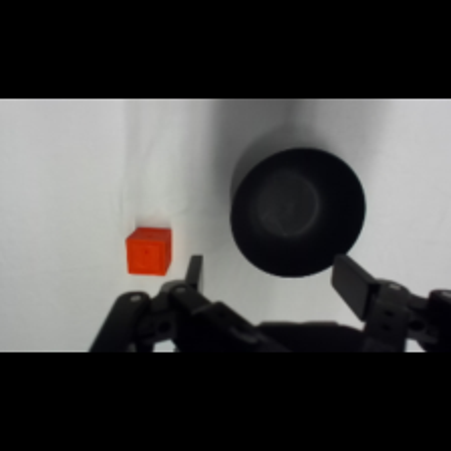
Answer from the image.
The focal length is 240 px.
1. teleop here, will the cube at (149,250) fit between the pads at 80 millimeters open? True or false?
true
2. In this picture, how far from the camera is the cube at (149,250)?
About 345 millimeters.
